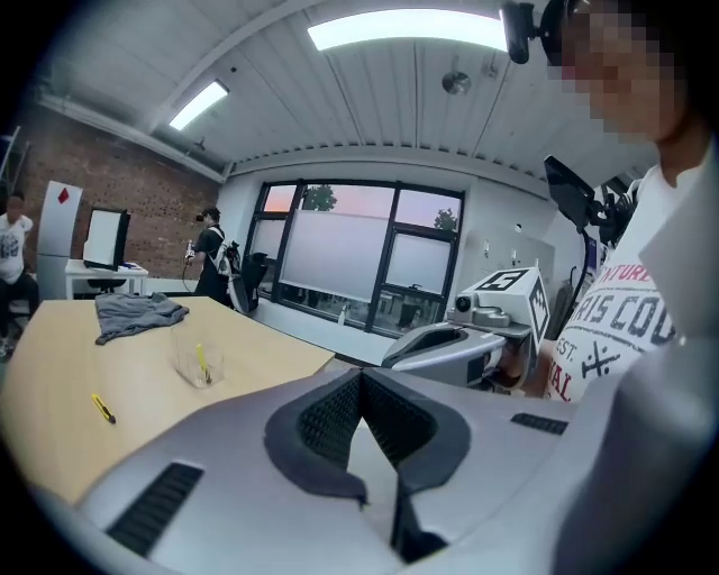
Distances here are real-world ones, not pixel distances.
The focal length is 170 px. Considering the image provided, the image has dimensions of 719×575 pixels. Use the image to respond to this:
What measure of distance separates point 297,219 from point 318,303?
1.459 metres

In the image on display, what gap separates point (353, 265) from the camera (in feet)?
7.904

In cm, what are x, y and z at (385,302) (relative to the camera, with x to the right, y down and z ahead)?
(35.7, 22.0, 231.8)

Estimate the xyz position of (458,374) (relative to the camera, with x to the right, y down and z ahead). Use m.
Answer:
(0.072, 0.064, 0.105)

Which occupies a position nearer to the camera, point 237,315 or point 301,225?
point 237,315

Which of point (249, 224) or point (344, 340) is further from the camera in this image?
point (249, 224)

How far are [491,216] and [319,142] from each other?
2.550 metres

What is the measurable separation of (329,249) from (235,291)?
55.85 inches

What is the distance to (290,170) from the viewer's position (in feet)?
7.817

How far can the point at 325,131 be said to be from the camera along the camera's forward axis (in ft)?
5.819

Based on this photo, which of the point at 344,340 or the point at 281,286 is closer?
the point at 344,340

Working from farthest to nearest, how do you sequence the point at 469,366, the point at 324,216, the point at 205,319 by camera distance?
1. the point at 324,216
2. the point at 205,319
3. the point at 469,366

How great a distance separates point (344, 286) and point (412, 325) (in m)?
1.103

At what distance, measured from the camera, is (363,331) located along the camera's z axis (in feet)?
7.593

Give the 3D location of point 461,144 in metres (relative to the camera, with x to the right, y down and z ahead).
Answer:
(1.204, -1.700, 1.490)

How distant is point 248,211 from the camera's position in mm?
2734

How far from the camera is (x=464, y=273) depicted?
1575 mm

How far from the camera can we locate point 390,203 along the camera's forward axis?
2.289 metres

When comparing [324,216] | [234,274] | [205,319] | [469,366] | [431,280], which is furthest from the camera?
[324,216]

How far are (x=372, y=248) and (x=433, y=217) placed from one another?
96.5 cm

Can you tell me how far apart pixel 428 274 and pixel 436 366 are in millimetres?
2243

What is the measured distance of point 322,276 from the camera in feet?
8.295

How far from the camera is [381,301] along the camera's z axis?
2333mm
